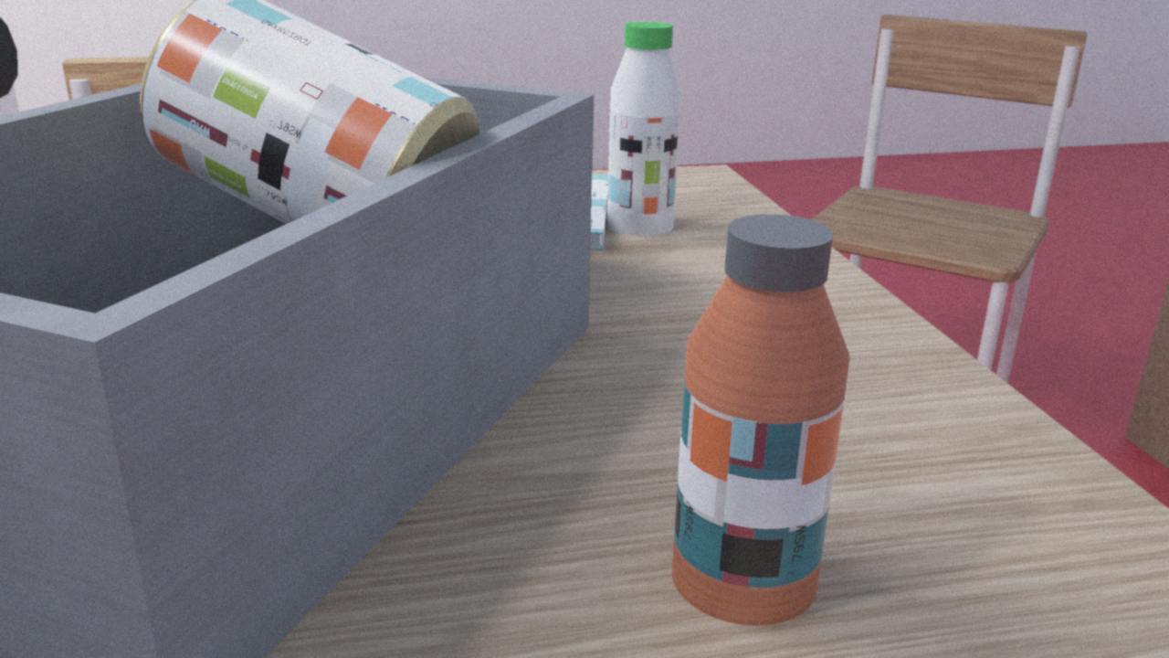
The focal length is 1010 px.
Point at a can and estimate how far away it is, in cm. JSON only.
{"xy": [288, 108], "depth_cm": 35.9}
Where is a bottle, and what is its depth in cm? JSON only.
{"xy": [644, 133], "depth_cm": 63.1}
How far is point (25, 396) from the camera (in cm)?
23.7
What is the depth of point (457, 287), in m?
0.378
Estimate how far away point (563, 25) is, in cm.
392.6
